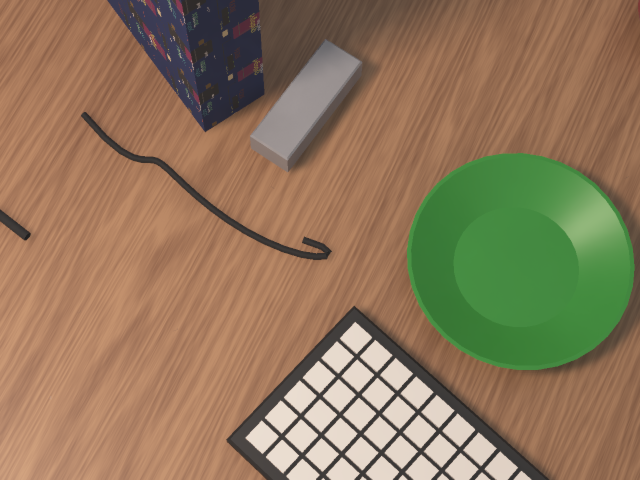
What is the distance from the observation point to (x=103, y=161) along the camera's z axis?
919 millimetres

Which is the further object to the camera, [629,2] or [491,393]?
[629,2]

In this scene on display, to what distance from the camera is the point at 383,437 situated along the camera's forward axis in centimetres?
84.0

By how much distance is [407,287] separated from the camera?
89.2 centimetres

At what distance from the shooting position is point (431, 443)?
2.754 feet

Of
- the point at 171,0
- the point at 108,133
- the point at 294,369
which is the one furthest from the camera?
the point at 108,133

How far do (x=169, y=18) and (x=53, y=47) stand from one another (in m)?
0.184

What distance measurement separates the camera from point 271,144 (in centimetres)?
89.7

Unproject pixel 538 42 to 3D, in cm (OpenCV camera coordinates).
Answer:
(16.9, -15.3, 95.6)

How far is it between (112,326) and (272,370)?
11.9cm

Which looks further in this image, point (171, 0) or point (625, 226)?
point (625, 226)

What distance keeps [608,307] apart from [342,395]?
19.9 centimetres

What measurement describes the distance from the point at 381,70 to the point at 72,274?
0.917ft

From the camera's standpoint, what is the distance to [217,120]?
0.923 meters

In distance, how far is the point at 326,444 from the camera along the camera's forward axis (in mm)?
838

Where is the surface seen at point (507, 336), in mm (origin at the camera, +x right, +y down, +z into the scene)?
(133, 68, 873)

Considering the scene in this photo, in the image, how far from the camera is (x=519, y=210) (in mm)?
908
